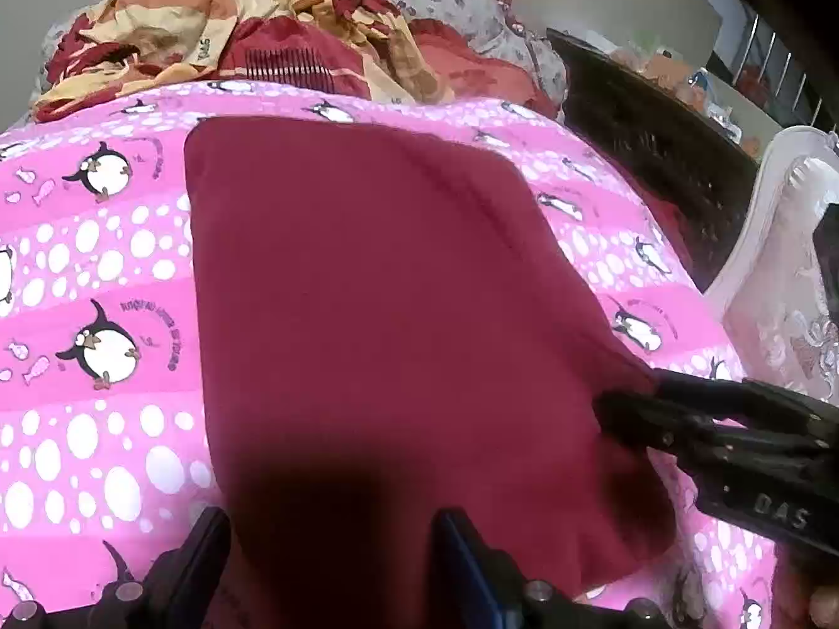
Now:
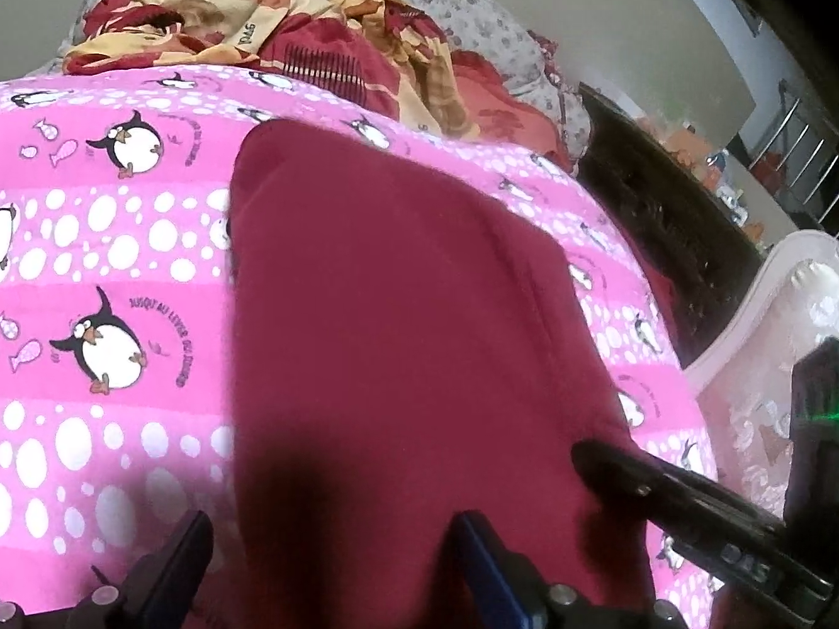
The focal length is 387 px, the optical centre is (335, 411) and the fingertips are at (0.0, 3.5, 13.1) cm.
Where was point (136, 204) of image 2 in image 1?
[116, 222]
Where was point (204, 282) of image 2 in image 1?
[184, 276]
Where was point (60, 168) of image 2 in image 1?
[44, 206]
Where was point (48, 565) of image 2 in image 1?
[66, 545]
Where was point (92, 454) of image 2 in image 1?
[99, 442]
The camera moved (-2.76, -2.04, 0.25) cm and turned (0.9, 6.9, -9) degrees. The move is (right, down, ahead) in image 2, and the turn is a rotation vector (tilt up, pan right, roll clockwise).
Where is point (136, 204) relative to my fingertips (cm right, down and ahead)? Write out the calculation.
In image 1: (116, 222)
Lens distortion: too large to triangulate
Depth ≈ 18.0 cm
Right of the camera ≈ -11.5 cm
Down from the camera ≈ -12.0 cm
Offset = (right, down, depth) − fingertips = (-11.5, -12.0, 18.0) − (0.0, 3.5, 13.1) = (-11.5, -15.5, 4.9) cm
Between the fingers? no
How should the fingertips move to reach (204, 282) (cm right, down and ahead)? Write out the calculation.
In image 1: (184, 276)
Lens distortion: too large to triangulate
Depth ≈ 18.4 cm
Right of the camera ≈ -6.7 cm
Down from the camera ≈ -6.6 cm
Offset = (right, down, depth) − fingertips = (-6.7, -6.6, 18.4) − (0.0, 3.5, 13.1) = (-6.7, -10.1, 5.3) cm
Between the fingers? no
